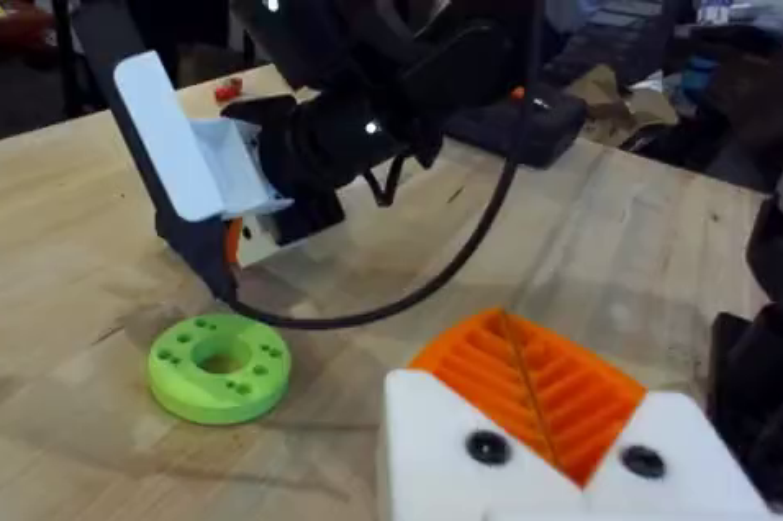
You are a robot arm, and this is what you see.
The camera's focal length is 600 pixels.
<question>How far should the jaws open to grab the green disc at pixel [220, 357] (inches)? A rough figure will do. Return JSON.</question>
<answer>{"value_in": 3}</answer>
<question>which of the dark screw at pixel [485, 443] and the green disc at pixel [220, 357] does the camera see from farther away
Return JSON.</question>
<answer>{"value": "green disc"}</answer>
